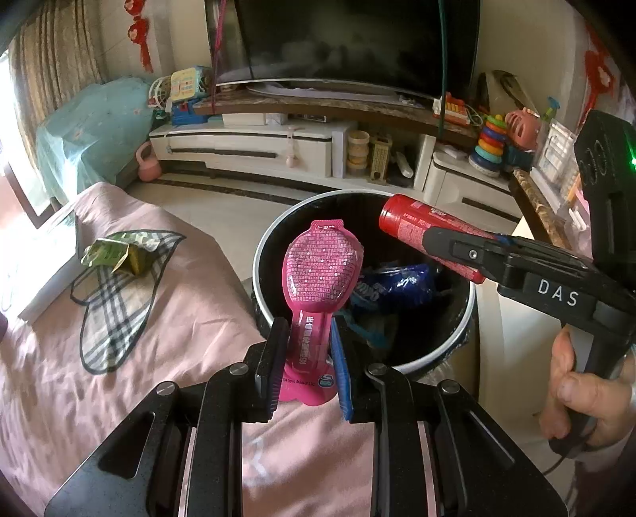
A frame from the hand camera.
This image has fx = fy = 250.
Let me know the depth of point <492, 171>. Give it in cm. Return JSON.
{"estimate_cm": 67.4}
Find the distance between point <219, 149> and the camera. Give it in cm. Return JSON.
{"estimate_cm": 108.0}
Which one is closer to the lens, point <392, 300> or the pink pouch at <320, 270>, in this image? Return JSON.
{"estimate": "pink pouch at <320, 270>"}
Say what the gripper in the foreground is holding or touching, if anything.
It is holding a pink, spoon-shaped package with printed text between its jaws.
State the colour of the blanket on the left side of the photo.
Light pink
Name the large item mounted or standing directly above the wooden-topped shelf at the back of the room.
A black flat-screen TV
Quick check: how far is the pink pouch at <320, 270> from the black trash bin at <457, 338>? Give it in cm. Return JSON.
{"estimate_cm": 12.4}
